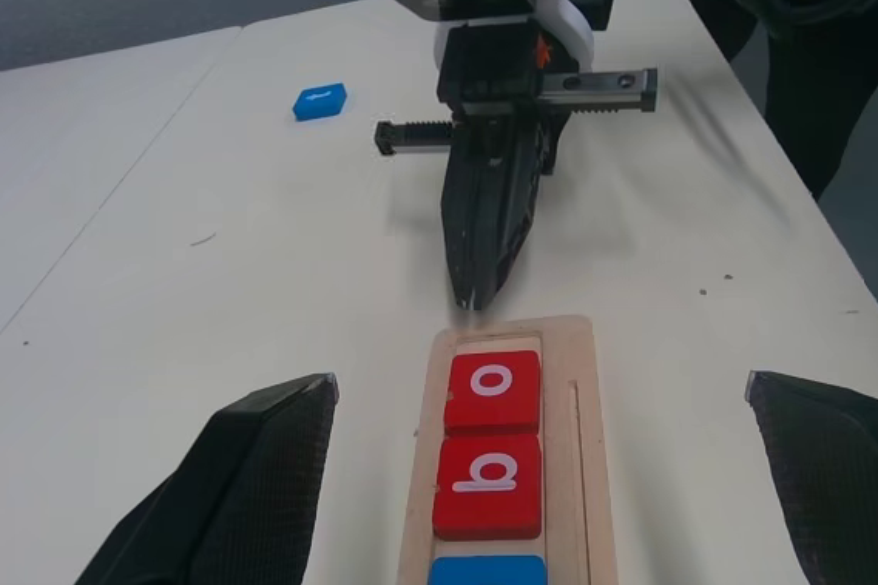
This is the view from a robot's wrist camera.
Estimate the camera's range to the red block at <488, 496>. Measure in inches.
About 6.6 inches.
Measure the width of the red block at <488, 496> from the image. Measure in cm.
My estimate is 2.9 centimetres.
